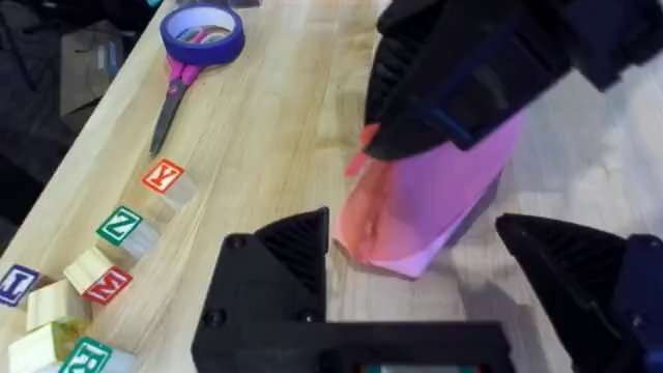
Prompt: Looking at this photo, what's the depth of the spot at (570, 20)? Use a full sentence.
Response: The spot at (570, 20) is at a depth of 12.0 cm.

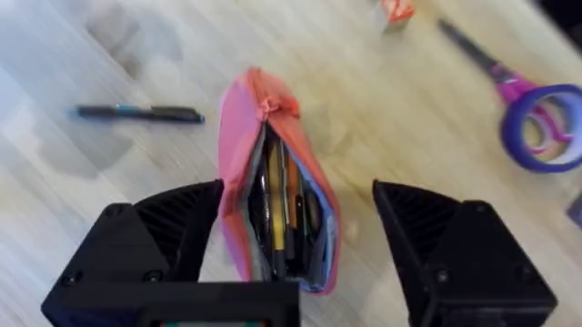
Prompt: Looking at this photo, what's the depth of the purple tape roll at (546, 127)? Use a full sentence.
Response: The purple tape roll at (546, 127) is at a depth of 38.2 cm.

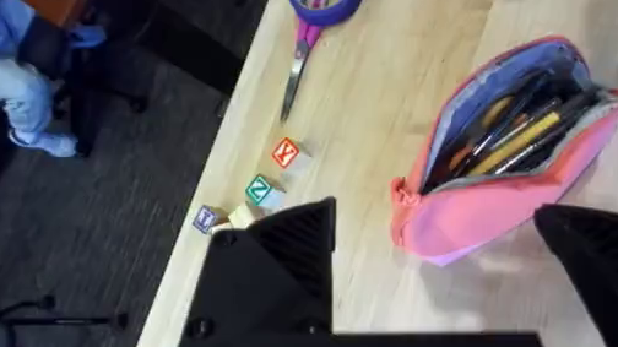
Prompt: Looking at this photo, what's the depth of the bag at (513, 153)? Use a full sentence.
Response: The bag at (513, 153) is at a depth of 38.8 cm.

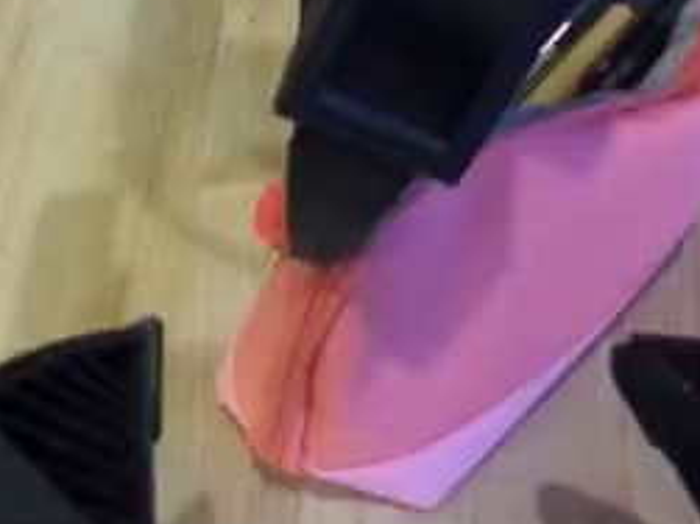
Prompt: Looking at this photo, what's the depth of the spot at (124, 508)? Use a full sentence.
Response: The spot at (124, 508) is at a depth of 14.6 cm.

